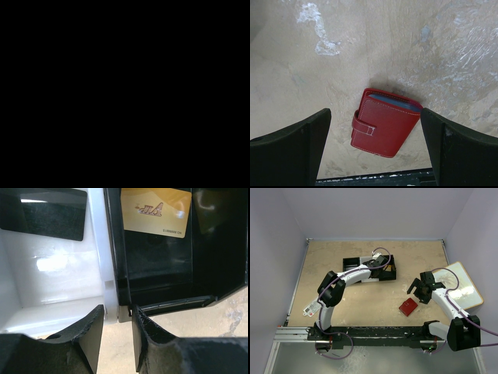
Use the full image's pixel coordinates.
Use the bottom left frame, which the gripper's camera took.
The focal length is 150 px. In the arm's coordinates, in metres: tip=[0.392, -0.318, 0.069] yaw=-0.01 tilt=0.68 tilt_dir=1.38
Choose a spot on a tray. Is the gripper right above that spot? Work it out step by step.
Tray: pixel (58, 265)
Where the gripper would land: (117, 307)
Offset right in the image ≈ -0.069 m
Offset up in the image ≈ 0.038 m
Image right, in the arm's axes = (cos(yaw), sin(yaw)) = (cos(-0.01), sin(-0.01)) = (1.000, -0.010)
Image up, in the arm's axes = (-sin(yaw), cos(yaw)) = (0.010, 1.000)
Move = offset right · image right + offset up · image up = -0.069 · (1.000, -0.010) + 0.038 · (0.010, 1.000) = (-0.069, 0.039) m
Goal = tip + move = (0.392, -0.318) + (-0.069, 0.039) = (0.323, -0.279) m
Length of the move = √((-0.069)² + 0.039²) = 0.079 m
Lined up (within 0.02 m)? 0.079 ≥ 0.02, so no
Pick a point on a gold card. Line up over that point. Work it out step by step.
Gold card: pixel (155, 211)
Where the gripper would land: (117, 307)
Offset right in the image ≈ 0.052 m
Offset up in the image ≈ 0.106 m
Image right, in the arm's axes = (cos(yaw), sin(yaw)) = (cos(-0.01), sin(-0.01)) = (1.000, -0.010)
Image up, in the arm's axes = (-sin(yaw), cos(yaw)) = (0.010, 1.000)
Move = offset right · image right + offset up · image up = 0.052 · (1.000, -0.010) + 0.106 · (0.010, 1.000) = (0.053, 0.105) m
Goal = tip + move = (0.392, -0.318) + (0.053, 0.105) = (0.445, -0.213) m
Length of the move = √(0.053² + 0.105²) = 0.118 m
Already lined up (within 0.02 m)? 0.118 ≥ 0.02, so no
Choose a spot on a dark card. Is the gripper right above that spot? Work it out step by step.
Dark card: pixel (42, 213)
Where the gripper would land: (117, 307)
Offset right in the image ≈ -0.081 m
Offset up in the image ≈ 0.099 m
Image right, in the arm's axes = (cos(yaw), sin(yaw)) = (cos(-0.01), sin(-0.01)) = (1.000, -0.010)
Image up, in the arm's axes = (-sin(yaw), cos(yaw)) = (0.010, 1.000)
Move = offset right · image right + offset up · image up = -0.081 · (1.000, -0.010) + 0.099 · (0.010, 1.000) = (-0.080, 0.100) m
Goal = tip + move = (0.392, -0.318) + (-0.080, 0.100) = (0.312, -0.218) m
Length of the move = √((-0.080)² + 0.100²) = 0.128 m
Lined up (within 0.02 m)? 0.128 ≥ 0.02, so no
